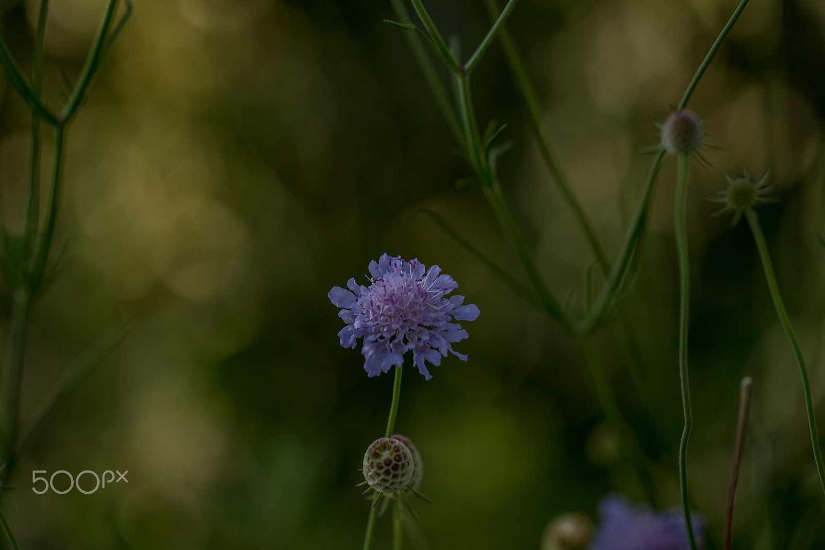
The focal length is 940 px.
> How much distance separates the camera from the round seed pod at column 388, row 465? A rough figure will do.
around 191 millimetres
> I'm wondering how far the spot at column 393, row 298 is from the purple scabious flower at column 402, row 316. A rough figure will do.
around 4 millimetres
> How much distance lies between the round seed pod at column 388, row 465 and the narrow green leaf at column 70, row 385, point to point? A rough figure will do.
around 110 millimetres
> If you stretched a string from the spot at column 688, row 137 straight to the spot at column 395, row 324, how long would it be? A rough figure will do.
around 74 millimetres
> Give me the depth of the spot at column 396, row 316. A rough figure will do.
around 203 millimetres
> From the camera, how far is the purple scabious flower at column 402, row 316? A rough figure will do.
around 203 millimetres
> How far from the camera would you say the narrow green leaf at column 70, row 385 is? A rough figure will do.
around 257 millimetres
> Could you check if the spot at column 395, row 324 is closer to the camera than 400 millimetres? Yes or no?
yes
